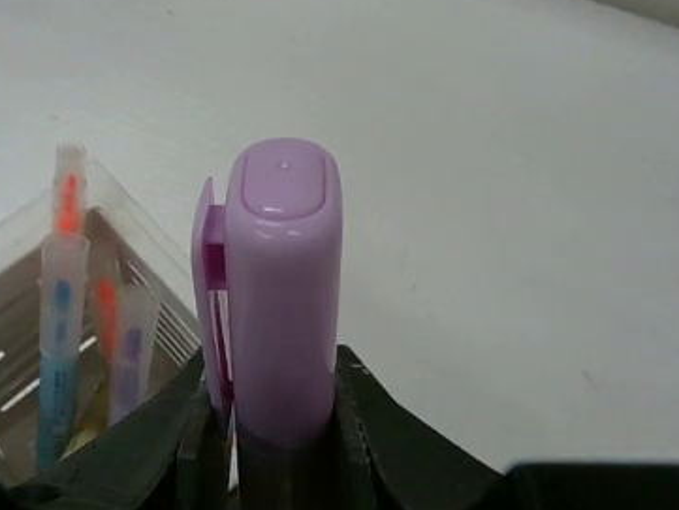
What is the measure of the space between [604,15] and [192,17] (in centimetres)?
25.1

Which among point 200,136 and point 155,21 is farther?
point 155,21

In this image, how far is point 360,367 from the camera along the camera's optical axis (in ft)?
0.414

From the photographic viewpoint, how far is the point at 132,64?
1.354ft

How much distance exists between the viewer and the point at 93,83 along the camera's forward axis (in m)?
0.404

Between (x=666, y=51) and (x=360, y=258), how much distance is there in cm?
23.8

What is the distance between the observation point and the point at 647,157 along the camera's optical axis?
1.374 feet

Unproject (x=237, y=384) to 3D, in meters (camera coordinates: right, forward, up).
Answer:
(-0.013, 0.096, -0.017)

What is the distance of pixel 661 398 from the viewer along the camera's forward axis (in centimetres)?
35.5

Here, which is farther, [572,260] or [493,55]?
[493,55]

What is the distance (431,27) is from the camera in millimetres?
447

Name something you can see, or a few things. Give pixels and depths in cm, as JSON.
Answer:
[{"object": "purple marker", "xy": [281, 298], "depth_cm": 8.6}]

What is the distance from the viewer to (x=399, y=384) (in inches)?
13.51

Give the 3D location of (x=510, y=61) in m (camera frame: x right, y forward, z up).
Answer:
(0.099, 0.442, 0.113)

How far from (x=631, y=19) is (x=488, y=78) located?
107mm

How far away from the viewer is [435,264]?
1.227 feet

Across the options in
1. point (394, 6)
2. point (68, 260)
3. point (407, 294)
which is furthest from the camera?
point (394, 6)

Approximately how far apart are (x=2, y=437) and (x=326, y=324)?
0.237 meters
